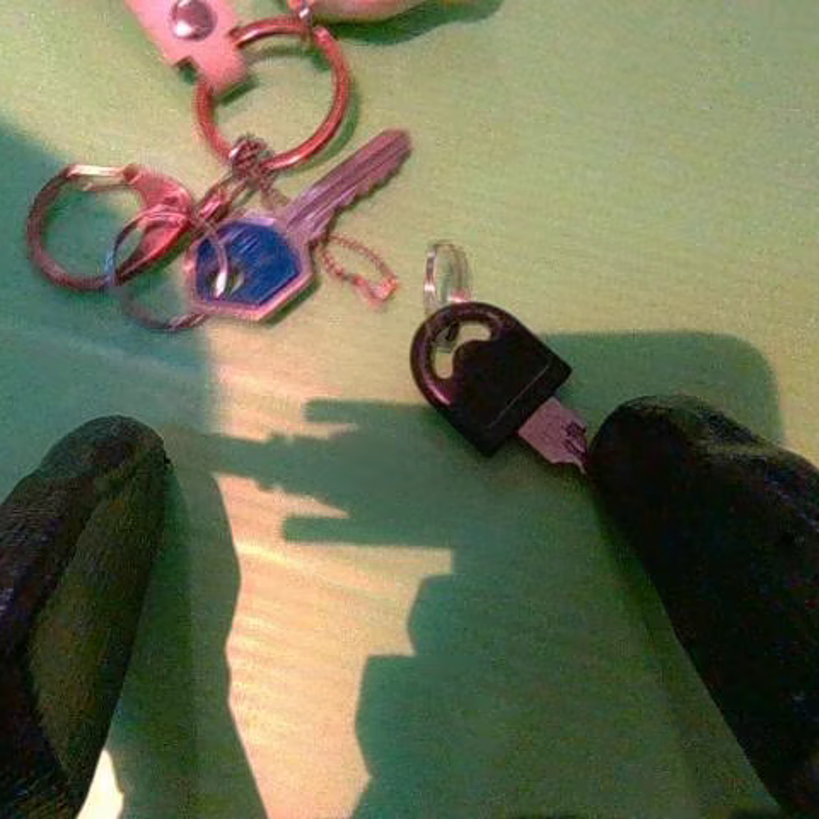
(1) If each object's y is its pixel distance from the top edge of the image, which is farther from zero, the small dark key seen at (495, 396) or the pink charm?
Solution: The small dark key.
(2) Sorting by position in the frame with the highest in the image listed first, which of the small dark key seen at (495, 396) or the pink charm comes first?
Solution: The pink charm.
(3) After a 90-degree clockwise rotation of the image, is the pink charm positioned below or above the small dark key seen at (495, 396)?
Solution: Above.
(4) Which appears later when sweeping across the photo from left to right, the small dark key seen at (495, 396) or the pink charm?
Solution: The small dark key.
